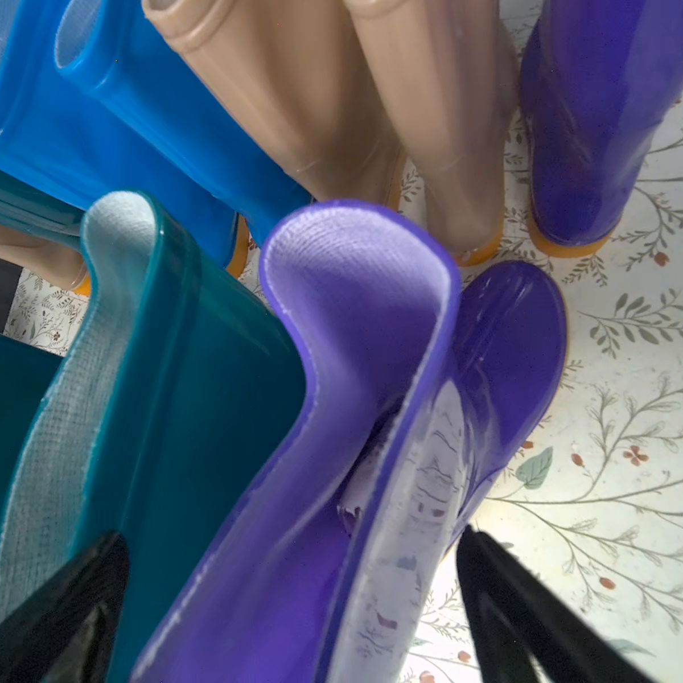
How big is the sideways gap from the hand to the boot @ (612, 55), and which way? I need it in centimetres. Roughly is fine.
Right by 12 centimetres.
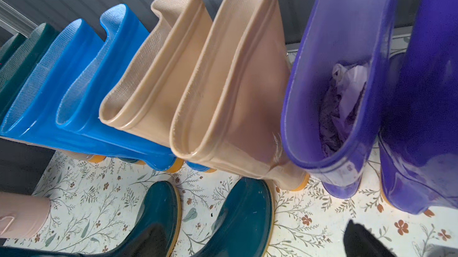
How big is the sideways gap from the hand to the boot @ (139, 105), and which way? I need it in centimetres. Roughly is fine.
Left by 10 centimetres.
